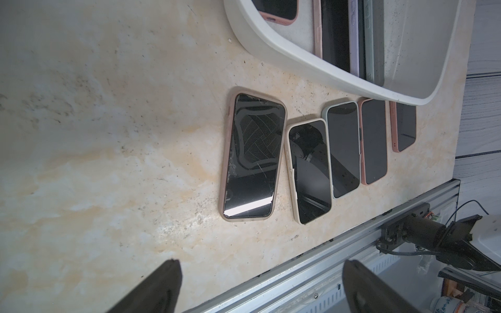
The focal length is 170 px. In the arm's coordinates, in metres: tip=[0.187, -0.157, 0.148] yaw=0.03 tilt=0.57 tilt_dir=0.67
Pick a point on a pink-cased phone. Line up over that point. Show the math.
Pink-cased phone: at (272, 18)
Spot straight below the gripper: (205, 194)
Offset right in the image ≈ 0.085 m
Offset up in the image ≈ 0.195 m
Image right, in the arm's axes = (cos(yaw), sin(yaw)) = (cos(0.03), sin(0.03)) = (1.000, 0.030)
Image up, in the arm's axes = (-sin(yaw), cos(yaw)) = (-0.030, 1.000)
Move = offset right · image right + offset up · image up = 0.085 · (1.000, 0.030) + 0.195 · (-0.030, 1.000) = (0.079, 0.198) m
Goal = tip + move = (0.187, -0.157) + (0.079, 0.198) = (0.266, 0.041) m
Length of the move = √(0.079² + 0.198²) = 0.213 m
Lined up already (within 0.02 m)? 0.213 ≥ 0.02, so no
